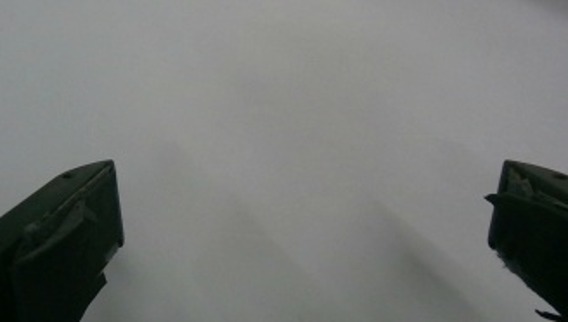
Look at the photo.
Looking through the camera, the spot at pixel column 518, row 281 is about 4.7in away.
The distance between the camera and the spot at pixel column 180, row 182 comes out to 5.2in.
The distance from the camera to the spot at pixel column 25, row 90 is 5.8in.
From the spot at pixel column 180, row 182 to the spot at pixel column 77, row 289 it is 2.5in.
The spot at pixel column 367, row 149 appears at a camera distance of 5.5in.
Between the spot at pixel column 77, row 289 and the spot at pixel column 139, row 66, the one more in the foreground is the spot at pixel column 77, row 289.
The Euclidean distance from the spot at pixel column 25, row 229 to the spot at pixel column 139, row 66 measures 4.3in.
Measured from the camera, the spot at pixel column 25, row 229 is 2.3in away.
